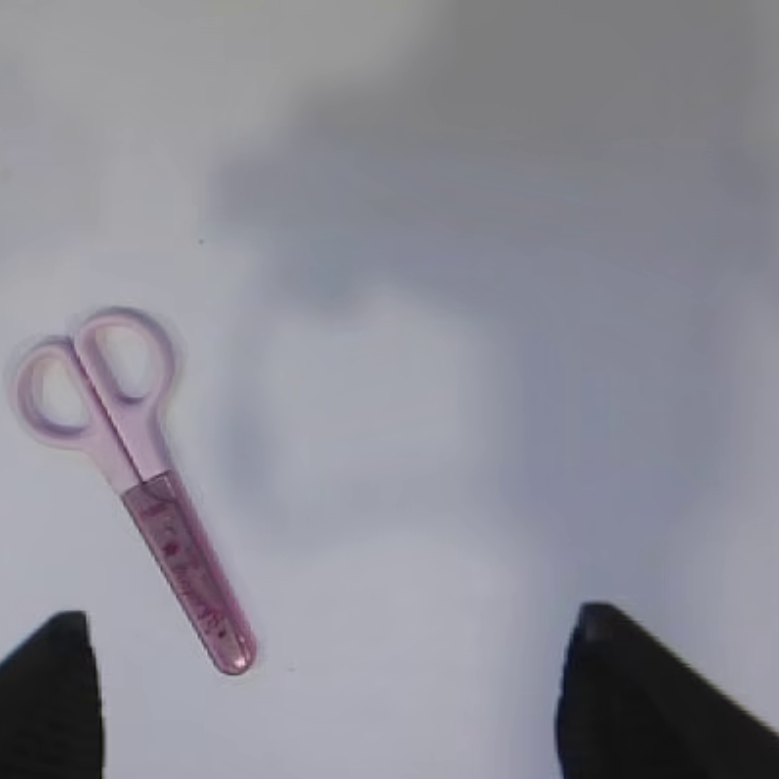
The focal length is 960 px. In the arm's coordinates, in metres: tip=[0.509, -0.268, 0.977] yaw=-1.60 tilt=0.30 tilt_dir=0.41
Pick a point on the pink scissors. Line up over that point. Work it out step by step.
Pink scissors: at (137, 492)
Going straight down, the gripper lands at: (390, 422)
Gap right in the image ≈ -0.080 m
Gap up in the image ≈ -0.023 m
Image right, in the arm's axes = (cos(yaw), sin(yaw)) = (cos(-1.60), sin(-1.60)) = (-0.029, -1.000)
Image up, in the arm's axes = (-sin(yaw), cos(yaw)) = (1.000, -0.029)
Move = gap right × image right + gap up × image up = -0.080 × (-0.029, -1.000) + (-0.023) × (1.000, -0.029) = (-0.021, 0.081) m
Target = tip + move = (0.509, -0.268) + (-0.021, 0.081) = (0.488, -0.187) m
Distance to move = √((-0.021)² + 0.081²) = 0.084 m
Lined up already (within 0.02 m)? 0.084 ≥ 0.02, so no
